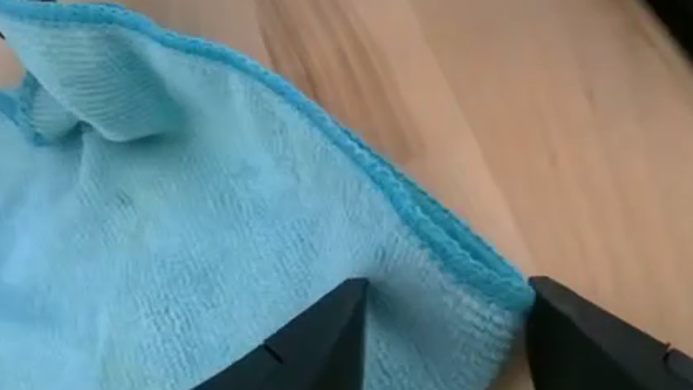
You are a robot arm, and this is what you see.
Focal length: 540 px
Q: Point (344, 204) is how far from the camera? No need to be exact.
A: Approx. 12 centimeters
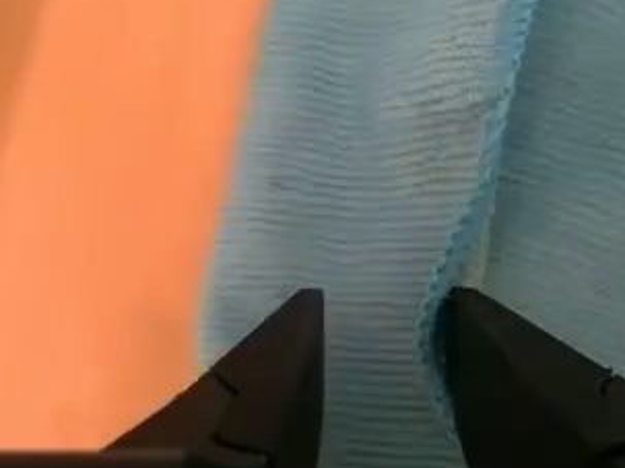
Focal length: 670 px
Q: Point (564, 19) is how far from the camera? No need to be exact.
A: Approx. 11 centimeters
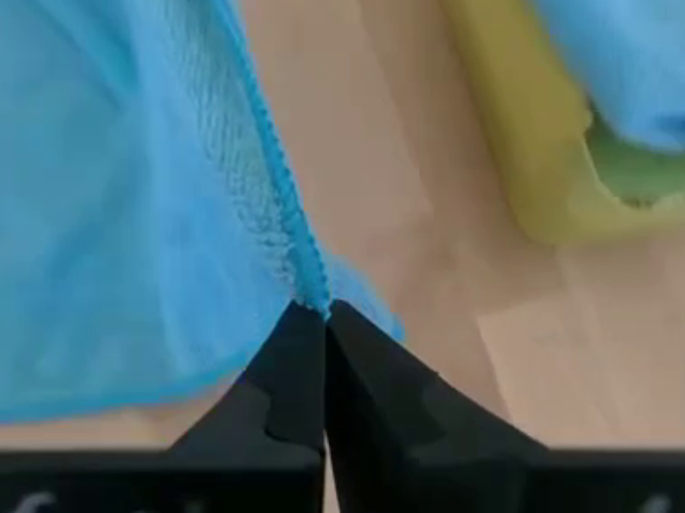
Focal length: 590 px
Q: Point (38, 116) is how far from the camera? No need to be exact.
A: Approx. 24 centimeters
